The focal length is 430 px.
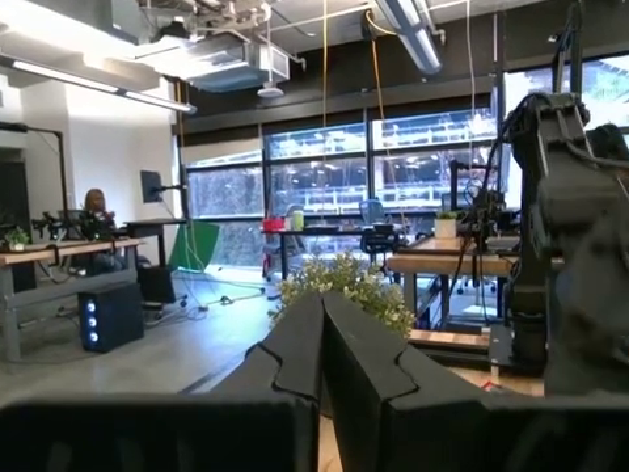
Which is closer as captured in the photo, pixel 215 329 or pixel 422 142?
pixel 215 329

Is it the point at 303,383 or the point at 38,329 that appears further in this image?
the point at 38,329

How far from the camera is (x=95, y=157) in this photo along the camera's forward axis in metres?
5.064

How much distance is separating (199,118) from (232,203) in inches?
51.26

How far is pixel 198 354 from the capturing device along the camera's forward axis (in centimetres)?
331.3

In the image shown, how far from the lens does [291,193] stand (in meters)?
5.501

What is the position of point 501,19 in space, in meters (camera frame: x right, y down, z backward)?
(1.843, -2.150, -4.331)

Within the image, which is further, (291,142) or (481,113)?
(291,142)

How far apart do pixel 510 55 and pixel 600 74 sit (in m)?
0.867

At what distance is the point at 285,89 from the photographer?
5.426 metres

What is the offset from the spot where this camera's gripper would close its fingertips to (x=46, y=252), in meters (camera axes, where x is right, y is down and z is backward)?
(-2.118, 0.109, -3.082)

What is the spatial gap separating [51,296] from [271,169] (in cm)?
308.2

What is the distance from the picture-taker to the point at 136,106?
18.248ft

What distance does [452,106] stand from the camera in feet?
15.475

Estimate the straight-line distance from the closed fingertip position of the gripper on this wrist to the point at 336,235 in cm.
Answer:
464.1

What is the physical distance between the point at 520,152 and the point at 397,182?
14.687 ft

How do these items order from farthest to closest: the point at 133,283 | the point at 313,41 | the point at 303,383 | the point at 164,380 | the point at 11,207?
1. the point at 313,41
2. the point at 11,207
3. the point at 133,283
4. the point at 164,380
5. the point at 303,383

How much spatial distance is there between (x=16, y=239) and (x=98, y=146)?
2150mm

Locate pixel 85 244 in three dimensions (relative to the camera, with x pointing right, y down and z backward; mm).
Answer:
(-1873, 70, -3341)

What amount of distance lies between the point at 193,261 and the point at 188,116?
2.095 metres

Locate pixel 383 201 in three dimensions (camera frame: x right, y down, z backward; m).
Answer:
(0.798, -0.407, -5.073)

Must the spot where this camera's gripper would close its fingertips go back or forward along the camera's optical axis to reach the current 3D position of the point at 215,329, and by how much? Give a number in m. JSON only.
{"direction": "forward", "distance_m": 3.808}

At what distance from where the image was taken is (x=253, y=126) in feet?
18.458

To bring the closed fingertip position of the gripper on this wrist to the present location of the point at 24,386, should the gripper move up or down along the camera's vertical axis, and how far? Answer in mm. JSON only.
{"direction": "down", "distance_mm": 1023}

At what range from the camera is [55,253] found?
3201 millimetres

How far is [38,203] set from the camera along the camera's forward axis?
4.345m

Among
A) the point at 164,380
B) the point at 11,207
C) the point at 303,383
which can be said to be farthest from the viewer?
the point at 11,207
